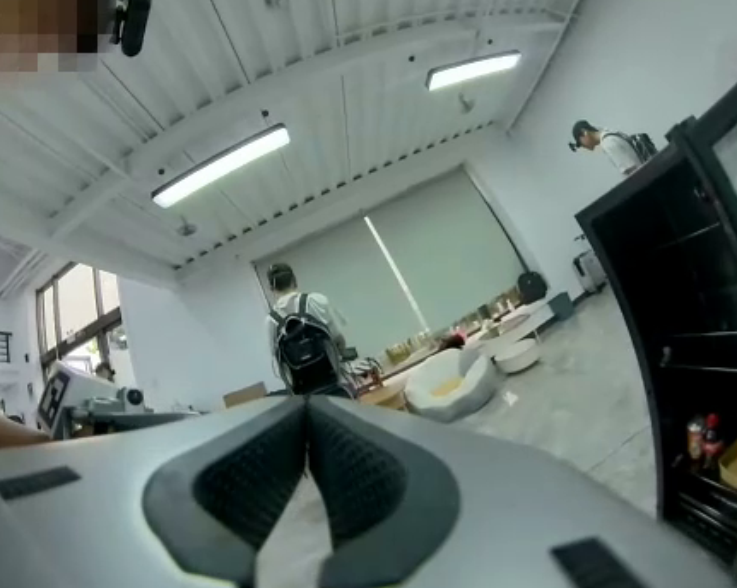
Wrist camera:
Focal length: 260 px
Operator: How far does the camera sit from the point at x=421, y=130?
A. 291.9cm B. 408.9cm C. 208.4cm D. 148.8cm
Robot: A. 291.9cm
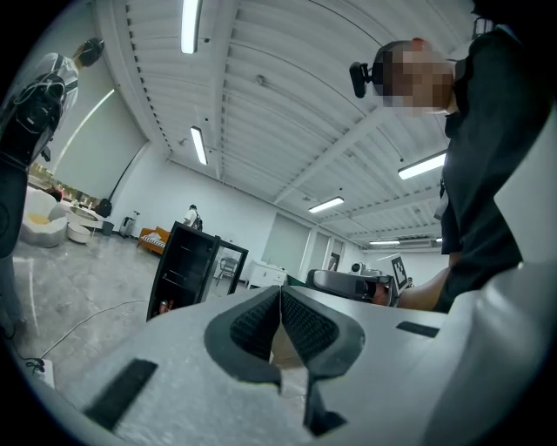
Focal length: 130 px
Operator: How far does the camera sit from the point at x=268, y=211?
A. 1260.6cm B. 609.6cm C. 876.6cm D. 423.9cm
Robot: D. 423.9cm
